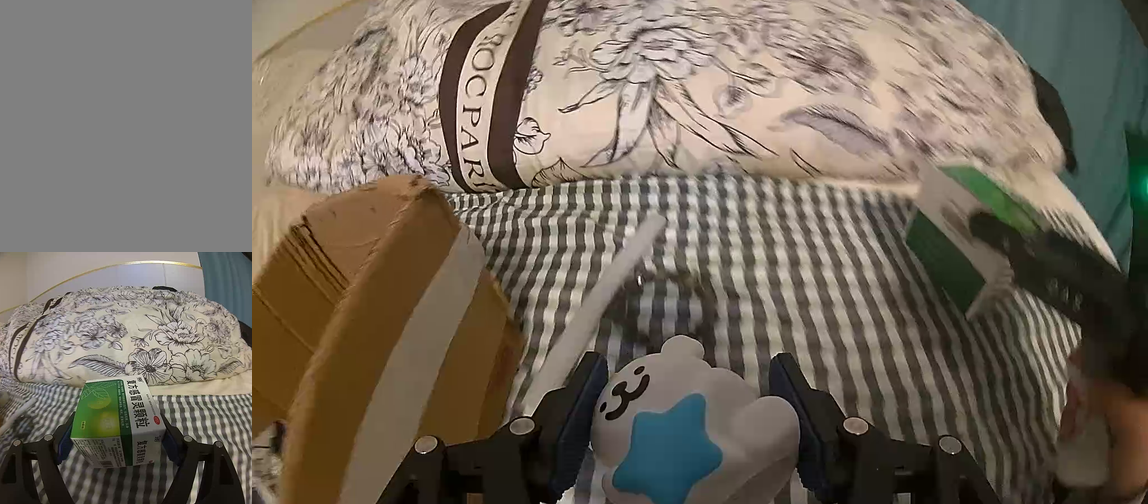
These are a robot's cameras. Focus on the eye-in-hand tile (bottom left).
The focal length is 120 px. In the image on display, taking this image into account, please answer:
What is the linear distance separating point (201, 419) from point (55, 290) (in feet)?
5.032

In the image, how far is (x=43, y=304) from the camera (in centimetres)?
67.4

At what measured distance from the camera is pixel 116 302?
343mm

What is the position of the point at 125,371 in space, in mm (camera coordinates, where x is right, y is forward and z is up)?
(-1, 255, 13)

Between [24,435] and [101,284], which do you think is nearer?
[24,435]

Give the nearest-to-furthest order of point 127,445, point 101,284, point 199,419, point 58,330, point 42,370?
1. point 127,445
2. point 199,419
3. point 42,370
4. point 58,330
5. point 101,284

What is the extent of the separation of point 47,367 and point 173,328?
34.2cm

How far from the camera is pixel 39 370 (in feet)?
0.900

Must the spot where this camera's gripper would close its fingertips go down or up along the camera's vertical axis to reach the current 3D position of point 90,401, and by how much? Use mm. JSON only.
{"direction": "up", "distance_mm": 19}

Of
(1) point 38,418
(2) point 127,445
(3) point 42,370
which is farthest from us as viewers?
(3) point 42,370

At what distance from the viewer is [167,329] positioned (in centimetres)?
26.2

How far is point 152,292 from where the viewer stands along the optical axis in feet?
1.266

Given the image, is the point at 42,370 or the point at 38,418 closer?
the point at 38,418

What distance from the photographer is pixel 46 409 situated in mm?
232

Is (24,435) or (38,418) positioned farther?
(38,418)

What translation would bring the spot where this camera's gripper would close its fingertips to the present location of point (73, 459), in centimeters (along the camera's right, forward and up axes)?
(-7.2, 1.2, -8.5)

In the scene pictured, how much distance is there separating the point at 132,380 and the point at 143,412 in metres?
0.052

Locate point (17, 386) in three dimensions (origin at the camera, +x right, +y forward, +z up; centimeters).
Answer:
(-40.9, 31.0, -2.7)

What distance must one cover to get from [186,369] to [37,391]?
401mm

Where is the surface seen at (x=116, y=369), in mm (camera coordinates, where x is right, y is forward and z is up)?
(-20, 256, 19)

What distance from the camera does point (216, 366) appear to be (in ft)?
0.774

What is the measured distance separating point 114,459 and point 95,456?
0.020m

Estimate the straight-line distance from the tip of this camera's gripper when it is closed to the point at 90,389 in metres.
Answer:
0.043

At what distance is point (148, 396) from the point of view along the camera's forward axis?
11.3 cm

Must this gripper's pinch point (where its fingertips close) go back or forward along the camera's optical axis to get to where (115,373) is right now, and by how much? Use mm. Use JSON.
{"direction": "forward", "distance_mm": 129}

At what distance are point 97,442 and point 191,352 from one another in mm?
258

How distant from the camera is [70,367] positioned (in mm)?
262
